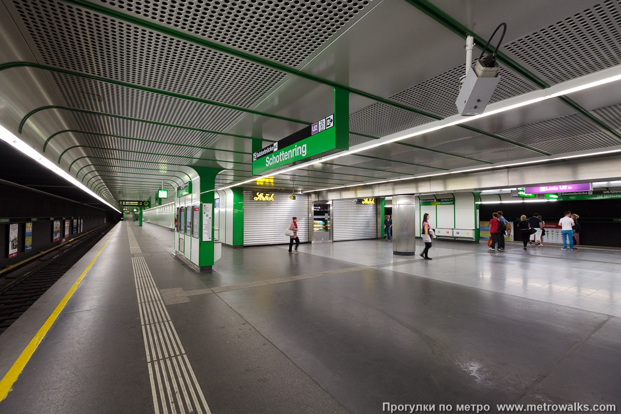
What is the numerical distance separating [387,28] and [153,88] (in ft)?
9.01

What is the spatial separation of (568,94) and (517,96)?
63cm

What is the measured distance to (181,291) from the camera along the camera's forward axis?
597 centimetres

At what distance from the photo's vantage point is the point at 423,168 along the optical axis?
9086mm

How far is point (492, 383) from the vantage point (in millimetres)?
2645

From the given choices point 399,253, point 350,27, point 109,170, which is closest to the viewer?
point 350,27

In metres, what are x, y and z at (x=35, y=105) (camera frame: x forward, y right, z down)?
(3.67, -3.74, -1.38)

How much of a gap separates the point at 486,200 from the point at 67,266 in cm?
2184

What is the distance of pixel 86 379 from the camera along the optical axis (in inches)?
106

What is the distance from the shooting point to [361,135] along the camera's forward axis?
511cm

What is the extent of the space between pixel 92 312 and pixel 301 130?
4.67m

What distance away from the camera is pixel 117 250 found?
515 inches

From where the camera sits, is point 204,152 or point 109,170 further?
point 109,170

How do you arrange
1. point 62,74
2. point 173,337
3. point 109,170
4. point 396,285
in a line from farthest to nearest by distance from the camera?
point 109,170 → point 396,285 → point 173,337 → point 62,74

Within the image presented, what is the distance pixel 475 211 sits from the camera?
16297mm

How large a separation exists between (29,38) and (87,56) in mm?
382

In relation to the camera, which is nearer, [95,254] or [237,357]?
[237,357]

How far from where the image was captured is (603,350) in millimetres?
3291

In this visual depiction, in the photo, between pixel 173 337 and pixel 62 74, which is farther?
pixel 173 337

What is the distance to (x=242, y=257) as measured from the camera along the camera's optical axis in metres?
11.1

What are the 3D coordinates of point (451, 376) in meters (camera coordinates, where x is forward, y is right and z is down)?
(2.77, 1.45, 1.74)

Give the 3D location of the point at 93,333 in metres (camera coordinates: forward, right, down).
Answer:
(3.76, -3.02, 1.76)

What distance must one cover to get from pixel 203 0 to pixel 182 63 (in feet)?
3.09
